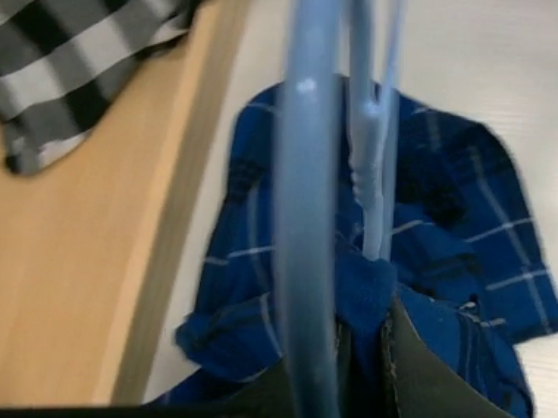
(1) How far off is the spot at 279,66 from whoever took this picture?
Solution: About 518 millimetres.
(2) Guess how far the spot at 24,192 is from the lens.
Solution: About 563 millimetres.
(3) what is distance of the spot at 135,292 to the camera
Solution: About 457 millimetres.
